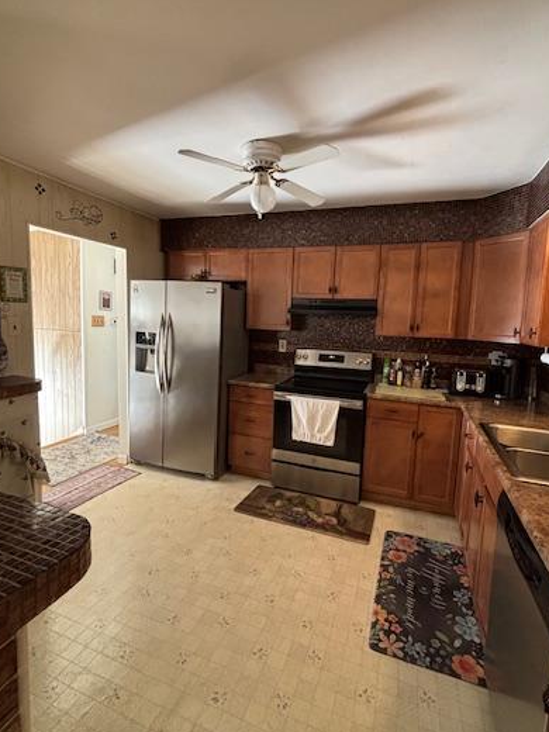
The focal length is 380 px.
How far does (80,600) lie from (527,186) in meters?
3.74

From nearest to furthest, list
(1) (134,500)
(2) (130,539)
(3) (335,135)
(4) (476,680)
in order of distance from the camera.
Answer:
(4) (476,680), (3) (335,135), (2) (130,539), (1) (134,500)

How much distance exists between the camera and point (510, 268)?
2.68 m

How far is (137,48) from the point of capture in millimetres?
1356

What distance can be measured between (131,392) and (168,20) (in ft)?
9.44

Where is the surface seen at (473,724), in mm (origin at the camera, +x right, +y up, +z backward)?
(751, -1349, -1465)

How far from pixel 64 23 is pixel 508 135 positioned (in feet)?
6.58

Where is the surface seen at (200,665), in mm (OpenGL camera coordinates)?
(-316, -1274, -1643)

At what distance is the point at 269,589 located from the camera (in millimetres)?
2104

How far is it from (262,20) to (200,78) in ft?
1.33

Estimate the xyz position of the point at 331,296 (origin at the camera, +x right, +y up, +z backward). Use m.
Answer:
(0.51, 0.63, -3.37)

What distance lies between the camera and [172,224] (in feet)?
12.8

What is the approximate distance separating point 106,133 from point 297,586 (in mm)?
2704

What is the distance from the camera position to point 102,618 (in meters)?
1.87

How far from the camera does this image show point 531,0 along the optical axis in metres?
1.09

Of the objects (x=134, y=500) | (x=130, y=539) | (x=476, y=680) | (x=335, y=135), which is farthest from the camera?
(x=134, y=500)

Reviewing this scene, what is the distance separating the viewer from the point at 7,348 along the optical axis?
100 inches

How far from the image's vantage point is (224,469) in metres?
3.53

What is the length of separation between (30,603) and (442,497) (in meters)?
2.84

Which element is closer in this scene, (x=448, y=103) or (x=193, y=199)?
(x=448, y=103)

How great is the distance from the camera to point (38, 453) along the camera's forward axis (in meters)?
2.28

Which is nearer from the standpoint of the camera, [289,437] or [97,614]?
[97,614]
